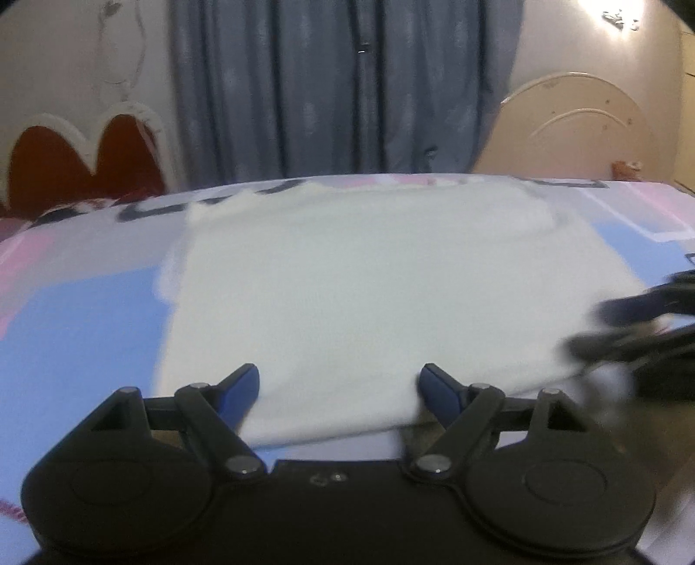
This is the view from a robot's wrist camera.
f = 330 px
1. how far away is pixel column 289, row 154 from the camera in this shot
106.9 centimetres or so.
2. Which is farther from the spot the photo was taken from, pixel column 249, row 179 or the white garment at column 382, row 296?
Pixel column 249, row 179 is deeper.
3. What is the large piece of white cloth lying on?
The white cloth is lying on a bed with a multicoloured cover.
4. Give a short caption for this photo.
Gripper over cloth on a bed
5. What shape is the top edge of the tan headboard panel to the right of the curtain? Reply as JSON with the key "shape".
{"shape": "curved"}
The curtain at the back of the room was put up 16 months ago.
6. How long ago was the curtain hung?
16 months ago
